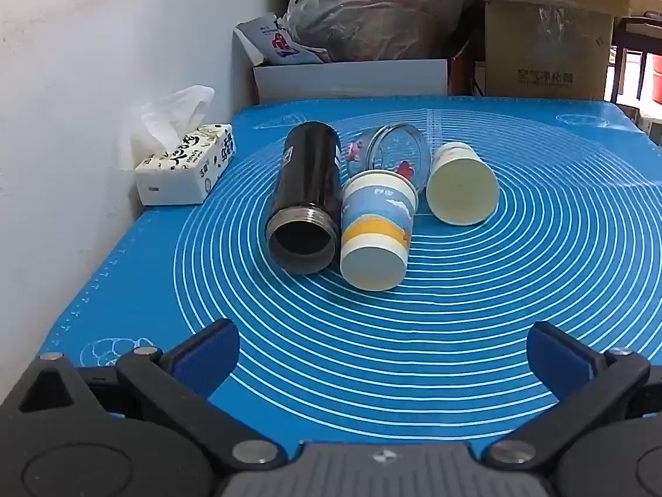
**Which way, left or right, is the correct direction to pan the camera to centre the white paper cup at (x=461, y=183)?**
right

**If the white paper cup at (x=461, y=183) stays put and the black flask is nudged so they separate, which way is the black flask nudged, left or right, as the camera sees it?**
left

**Suppose a robot drags the tissue box at (x=185, y=168) a little to the left. Relative to the image, is that away from the centre or toward the centre?**
away from the centre

